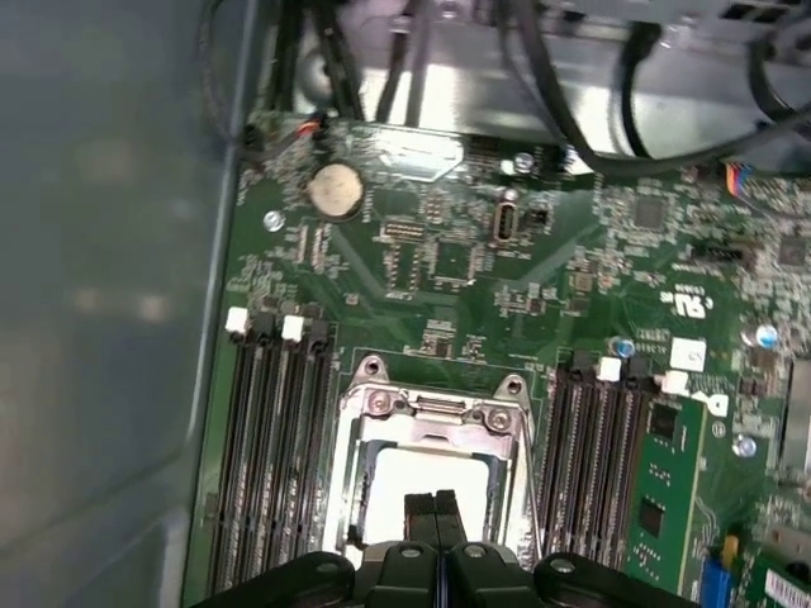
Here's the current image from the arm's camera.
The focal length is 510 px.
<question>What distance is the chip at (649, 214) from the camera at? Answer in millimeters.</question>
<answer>197 mm.</answer>
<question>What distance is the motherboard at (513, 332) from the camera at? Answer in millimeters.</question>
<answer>197 mm.</answer>
